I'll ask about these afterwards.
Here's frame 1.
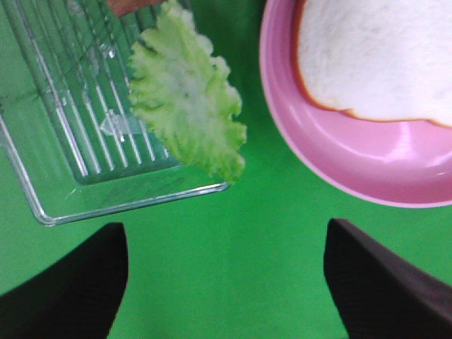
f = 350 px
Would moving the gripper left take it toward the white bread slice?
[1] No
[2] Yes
1
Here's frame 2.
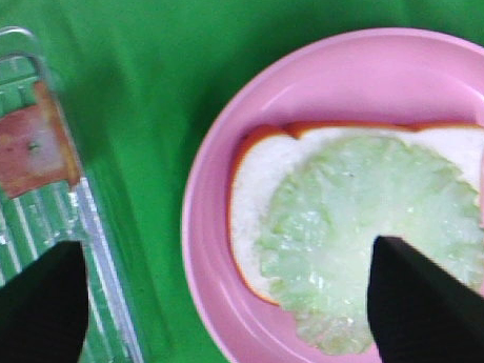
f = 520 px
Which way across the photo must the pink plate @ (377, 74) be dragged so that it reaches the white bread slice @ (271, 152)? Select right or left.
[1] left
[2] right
1
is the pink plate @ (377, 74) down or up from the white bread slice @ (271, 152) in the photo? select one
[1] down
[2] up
2
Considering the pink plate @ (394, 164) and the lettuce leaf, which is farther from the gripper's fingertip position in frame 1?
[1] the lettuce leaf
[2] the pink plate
2
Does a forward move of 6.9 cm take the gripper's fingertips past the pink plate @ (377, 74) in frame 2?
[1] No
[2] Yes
1
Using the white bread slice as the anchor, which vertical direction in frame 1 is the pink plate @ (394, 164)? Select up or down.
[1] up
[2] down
2
